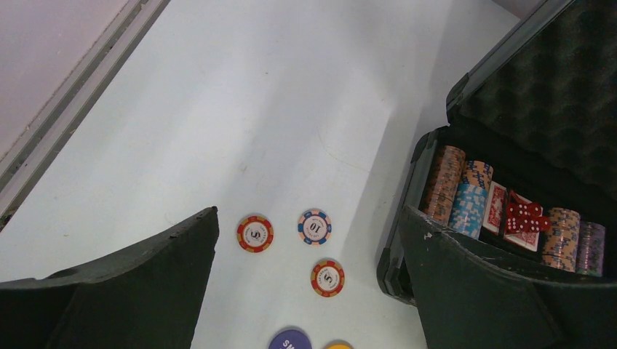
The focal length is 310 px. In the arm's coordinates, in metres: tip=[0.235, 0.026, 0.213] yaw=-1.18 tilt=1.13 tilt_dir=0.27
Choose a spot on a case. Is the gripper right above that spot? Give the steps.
Case: pixel (532, 102)
Going straight down, the gripper lands at: (262, 237)
Offset right in the picture ~ 0.288 m
Offset up in the picture ~ 0.147 m
Picture right, in the arm's axes = (cos(yaw), sin(yaw)) = (cos(-1.18), sin(-1.18)) = (0.381, -0.925)
Picture up, in the arm's axes = (-sin(yaw), cos(yaw)) = (0.925, 0.381)
Move = offset right * picture right + offset up * picture up = 0.288 * (0.381, -0.925) + 0.147 * (0.925, 0.381) = (0.246, -0.210) m
Target = tip + move = (0.235, 0.026) + (0.246, -0.210) = (0.481, -0.184) m
Distance to move = sqrt(0.246**2 + (-0.210)**2) = 0.323 m
Lined up (within 0.02 m)? 0.323 >= 0.02, so no
